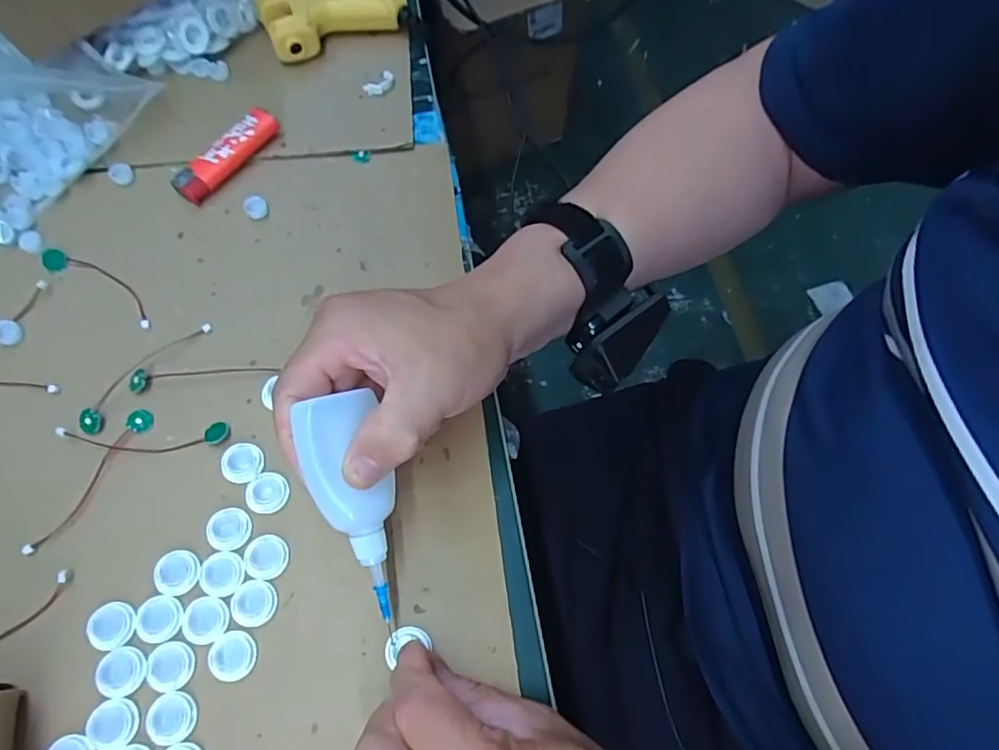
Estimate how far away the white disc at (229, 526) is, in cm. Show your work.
Opposite edges: (205, 529), (252, 529)
Physical span ~ 2.5 cm
Apparent span = 252 - 205 = 47 px
Focal length ~ 560 px
Depth = focal length * physical span / apparent span = 560 * 2.5 / 47 = 29.8 cm
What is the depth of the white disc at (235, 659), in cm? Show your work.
Opposite edges: (231, 630), (231, 682)
Physical span ~ 2.6 cm
Apparent span = 682 - 630 = 52 px
Depth = focal length * physical span / apparent span = 560 * 2.6 / 52 = 28.0 cm
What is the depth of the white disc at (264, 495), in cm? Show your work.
Opposite edges: (244, 492), (290, 492)
Physical span ~ 2.5 cm
Apparent span = 290 - 244 = 46 px
Depth = focal length * physical span / apparent span = 560 * 2.5 / 46 = 30.4 cm
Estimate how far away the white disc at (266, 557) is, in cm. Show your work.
Opposite edges: (266, 534), (266, 581)
Physical span ~ 2.5 cm
Apparent span = 581 - 534 = 47 px
Depth = focal length * physical span / apparent span = 560 * 2.5 / 47 = 29.8 cm
